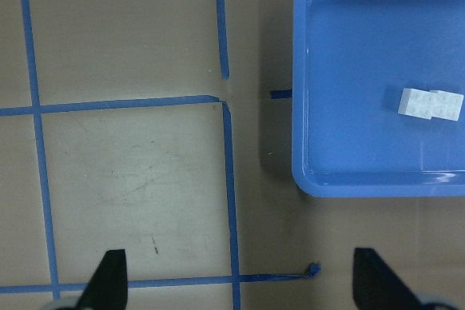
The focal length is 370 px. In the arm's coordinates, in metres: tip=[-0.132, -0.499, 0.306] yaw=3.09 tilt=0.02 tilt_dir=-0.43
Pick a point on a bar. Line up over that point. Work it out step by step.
Bar: pixel (430, 104)
Going straight down, the gripper lands at: (227, 140)
Error right in the picture ~ 0.241 m
Error up in the picture ~ 0.045 m
Picture right, in the arm's axes = (cos(yaw), sin(yaw)) = (cos(3.09), sin(3.09)) = (-0.999, 0.052)
Picture up, in the arm's axes = (-sin(yaw), cos(yaw)) = (-0.052, -0.999)
Move = error right * picture right + error up * picture up = 0.241 * (-0.999, 0.052) + 0.045 * (-0.052, -0.999) = (-0.243, -0.032) m
New position = tip + move = (-0.132, -0.499) + (-0.243, -0.032) = (-0.375, -0.531) m
Distance to move = sqrt((-0.243)**2 + (-0.032)**2) = 0.245 m
Already lined up (within 0.02 m)? 0.245 >= 0.02, so no
